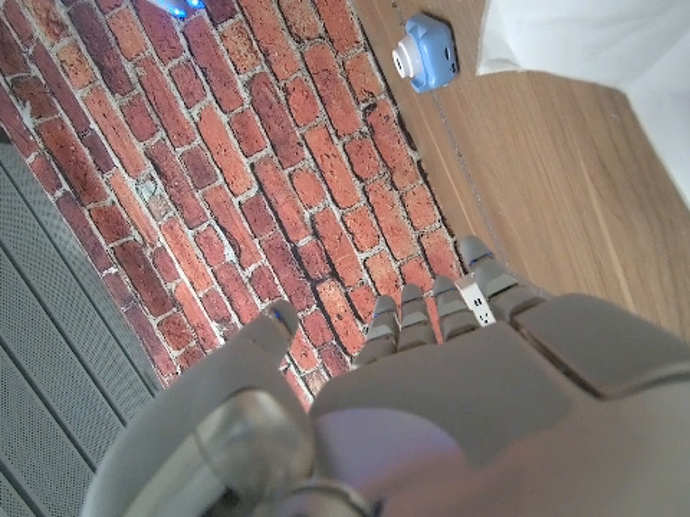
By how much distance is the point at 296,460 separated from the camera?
53mm

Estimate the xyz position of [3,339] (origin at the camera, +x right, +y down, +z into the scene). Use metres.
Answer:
(-1.234, 0.273, 1.221)

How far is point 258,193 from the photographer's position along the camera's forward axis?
74.6cm

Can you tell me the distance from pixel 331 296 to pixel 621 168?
0.641m

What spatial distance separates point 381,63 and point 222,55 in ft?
1.114

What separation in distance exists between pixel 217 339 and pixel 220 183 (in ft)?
1.188

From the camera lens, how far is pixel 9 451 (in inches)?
42.89

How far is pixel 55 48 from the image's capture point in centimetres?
74.2

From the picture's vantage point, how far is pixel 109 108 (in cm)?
75.2

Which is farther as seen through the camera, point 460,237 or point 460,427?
point 460,237

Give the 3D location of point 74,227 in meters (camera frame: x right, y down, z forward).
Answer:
(-0.635, -0.066, 0.789)

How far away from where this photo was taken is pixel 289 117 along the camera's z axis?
710 millimetres

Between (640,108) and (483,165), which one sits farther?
(483,165)

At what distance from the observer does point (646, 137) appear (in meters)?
0.154

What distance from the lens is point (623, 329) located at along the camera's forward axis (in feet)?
0.200

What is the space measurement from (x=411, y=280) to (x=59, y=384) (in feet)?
4.768

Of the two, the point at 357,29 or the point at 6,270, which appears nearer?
the point at 357,29

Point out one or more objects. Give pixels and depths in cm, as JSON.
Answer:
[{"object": "label", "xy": [686, 99], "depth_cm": 12.7}]
